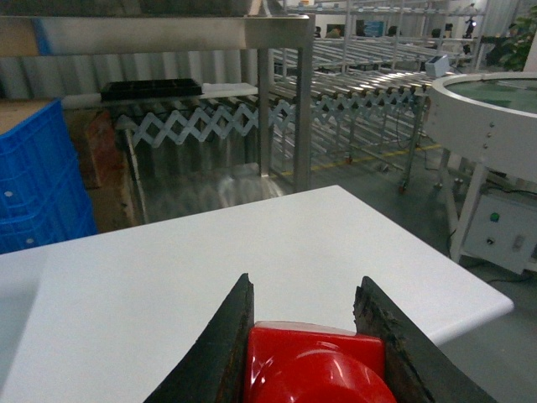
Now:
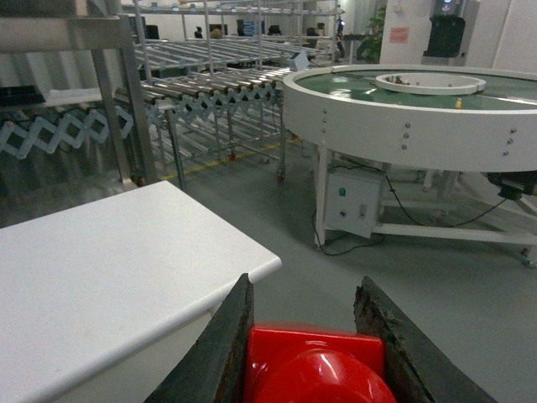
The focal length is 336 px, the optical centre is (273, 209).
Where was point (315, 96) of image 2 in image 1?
[479, 107]
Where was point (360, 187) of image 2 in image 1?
[521, 215]
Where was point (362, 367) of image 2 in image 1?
on the gripper
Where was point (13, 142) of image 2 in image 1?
[175, 129]
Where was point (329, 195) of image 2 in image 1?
[476, 218]
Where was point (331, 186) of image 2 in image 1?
[480, 209]
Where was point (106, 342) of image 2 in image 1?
hidden
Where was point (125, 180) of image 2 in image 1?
[263, 175]
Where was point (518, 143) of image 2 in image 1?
out of view
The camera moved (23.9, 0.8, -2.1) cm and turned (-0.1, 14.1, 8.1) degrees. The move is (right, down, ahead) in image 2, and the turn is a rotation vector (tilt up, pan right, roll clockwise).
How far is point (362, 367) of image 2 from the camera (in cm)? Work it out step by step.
Match in image 1: it moves with the camera, so can't triangulate
Depth by eye ≈ 7.5 cm
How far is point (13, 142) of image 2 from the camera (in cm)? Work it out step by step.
Match in image 1: (175, 129)
Lens distortion: small
Without the rotation = (175, 129) rotated by (0.1, -14.1, -8.1) degrees = (64, 142)
Disparity in x = 64 - 13 = 51 px
Pixels from centre = 64 - 273 = -209 px
Depth = (focal length × move right - pixels from centre × move ahead) / disparity = (336 × 23.9 - (-209) × (-2.1)) / 51 = (8030.4 - 438.9) / 51 = 7591.5 / 51 = 148.9 cm
